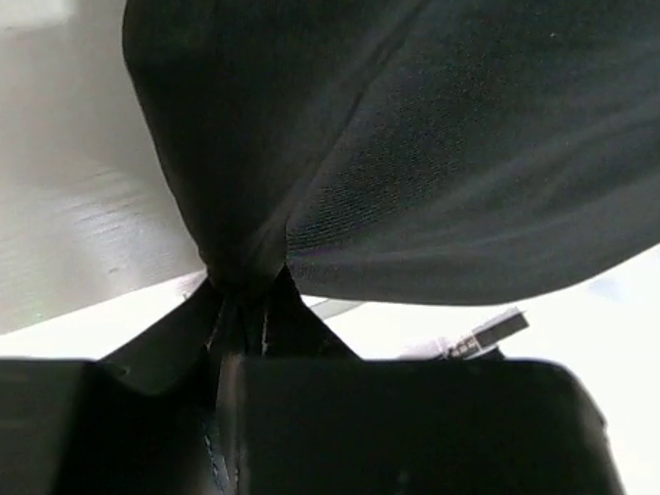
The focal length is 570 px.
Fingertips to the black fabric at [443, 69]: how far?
0.071 m

